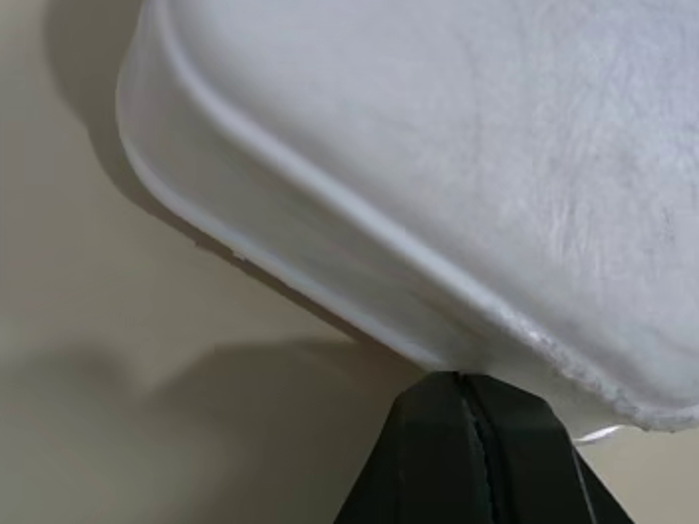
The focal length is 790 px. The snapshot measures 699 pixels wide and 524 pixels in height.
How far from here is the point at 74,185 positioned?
10.4cm

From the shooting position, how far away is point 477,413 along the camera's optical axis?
7.3 centimetres

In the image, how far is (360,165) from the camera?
0.243ft

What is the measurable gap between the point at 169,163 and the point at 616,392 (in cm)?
5.3

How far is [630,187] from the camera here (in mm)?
86

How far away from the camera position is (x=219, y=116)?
0.244 feet

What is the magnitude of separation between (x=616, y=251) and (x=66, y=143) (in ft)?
0.227

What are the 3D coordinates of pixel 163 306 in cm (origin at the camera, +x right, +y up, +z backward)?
(-2.3, -0.6, -10.2)

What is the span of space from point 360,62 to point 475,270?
22mm

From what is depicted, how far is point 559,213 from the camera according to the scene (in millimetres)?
80

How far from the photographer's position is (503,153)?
80mm

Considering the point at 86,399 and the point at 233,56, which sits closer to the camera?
the point at 233,56

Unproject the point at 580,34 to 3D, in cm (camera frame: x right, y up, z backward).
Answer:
(2.6, 2.6, -9.1)

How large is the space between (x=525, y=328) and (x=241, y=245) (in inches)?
1.39

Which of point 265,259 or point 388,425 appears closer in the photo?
point 388,425

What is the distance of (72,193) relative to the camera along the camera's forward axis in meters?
0.103

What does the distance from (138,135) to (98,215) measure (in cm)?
1.7

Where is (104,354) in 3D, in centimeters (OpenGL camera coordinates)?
(-3.0, -1.1, -9.8)

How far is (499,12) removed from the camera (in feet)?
0.285
